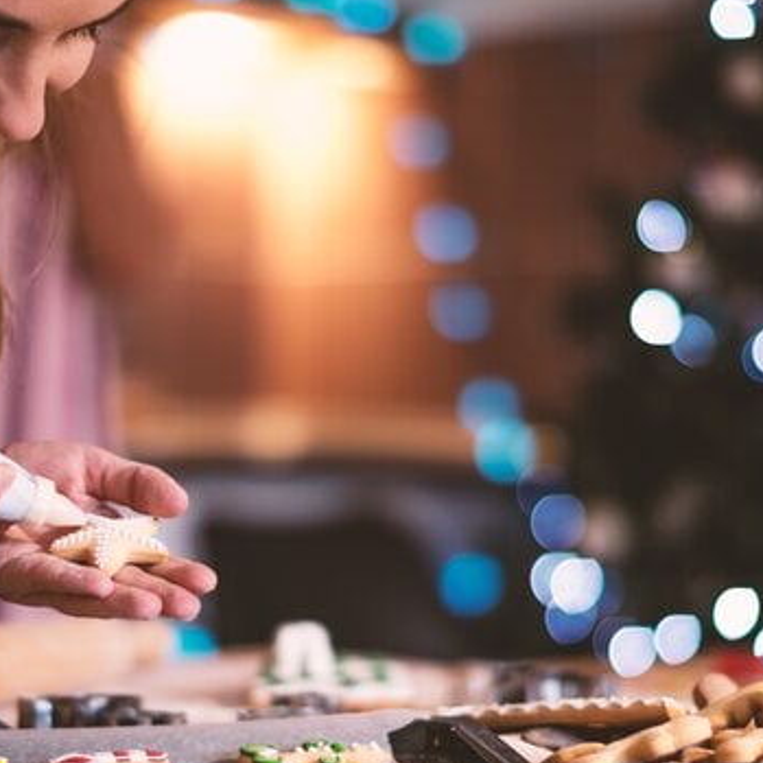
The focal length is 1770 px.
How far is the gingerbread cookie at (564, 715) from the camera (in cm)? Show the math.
Edge pixels: (437, 713), (691, 708)
Physical span ≈ 17.4 cm
Apparent span = √((691 − 437)² + (713 − 708)²) = 254 px
Distance from the camera = focal length × physical span ÷ apparent span = 1770 × 17.4 ÷ 254 = 121.3 cm
